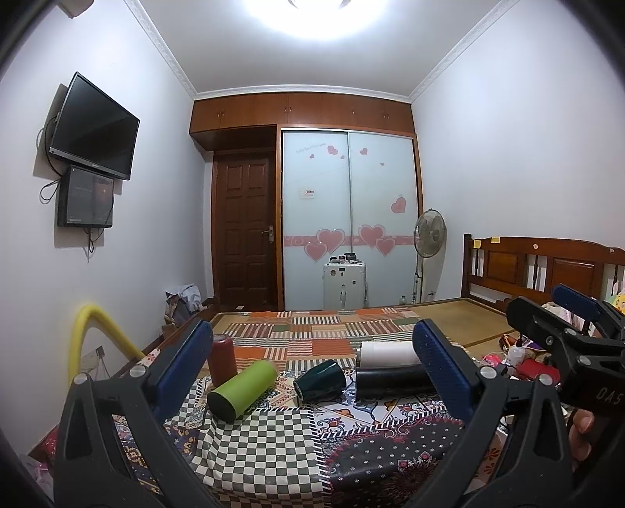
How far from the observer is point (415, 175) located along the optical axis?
2.381 metres

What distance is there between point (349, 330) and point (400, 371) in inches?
33.53

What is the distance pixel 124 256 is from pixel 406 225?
2527 mm

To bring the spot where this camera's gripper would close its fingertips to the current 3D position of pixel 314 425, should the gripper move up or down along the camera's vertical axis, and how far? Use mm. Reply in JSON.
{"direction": "down", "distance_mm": 255}

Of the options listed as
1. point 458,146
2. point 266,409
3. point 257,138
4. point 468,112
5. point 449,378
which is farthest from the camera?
point 257,138

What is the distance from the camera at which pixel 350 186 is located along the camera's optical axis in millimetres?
2349

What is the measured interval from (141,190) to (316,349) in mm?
1602

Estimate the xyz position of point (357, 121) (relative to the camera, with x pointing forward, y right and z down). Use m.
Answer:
(2.289, 0.478, -1.398)

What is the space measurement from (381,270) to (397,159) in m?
1.211

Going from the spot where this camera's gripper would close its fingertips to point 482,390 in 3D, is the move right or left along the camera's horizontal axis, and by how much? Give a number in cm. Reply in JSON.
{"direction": "right", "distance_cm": 5.9}

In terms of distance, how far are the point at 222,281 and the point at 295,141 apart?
1.889 metres

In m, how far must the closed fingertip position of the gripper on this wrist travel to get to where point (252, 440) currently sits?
0.313

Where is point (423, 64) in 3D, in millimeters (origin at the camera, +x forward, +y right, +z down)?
(1564, 1041, -1766)

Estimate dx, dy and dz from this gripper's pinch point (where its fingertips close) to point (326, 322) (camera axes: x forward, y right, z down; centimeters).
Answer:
(121.7, 7.6, 37.2)

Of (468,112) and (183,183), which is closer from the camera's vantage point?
(468,112)

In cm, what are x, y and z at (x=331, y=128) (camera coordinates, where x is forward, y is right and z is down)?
(227.0, 19.4, -128.5)

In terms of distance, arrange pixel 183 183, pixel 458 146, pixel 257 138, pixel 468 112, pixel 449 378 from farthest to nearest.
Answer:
1. pixel 257 138
2. pixel 183 183
3. pixel 458 146
4. pixel 468 112
5. pixel 449 378

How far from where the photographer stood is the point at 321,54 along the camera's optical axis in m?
1.612

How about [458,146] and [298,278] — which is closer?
[458,146]

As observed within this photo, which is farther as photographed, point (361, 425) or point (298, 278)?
point (298, 278)

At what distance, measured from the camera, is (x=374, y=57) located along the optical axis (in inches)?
63.07

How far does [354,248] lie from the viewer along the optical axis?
2.376 m

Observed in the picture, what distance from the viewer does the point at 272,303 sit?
285.4 centimetres

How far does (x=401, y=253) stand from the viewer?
240.5cm

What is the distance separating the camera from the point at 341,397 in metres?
0.404

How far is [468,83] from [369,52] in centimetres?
89.8

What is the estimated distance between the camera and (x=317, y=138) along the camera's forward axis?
7.553 feet
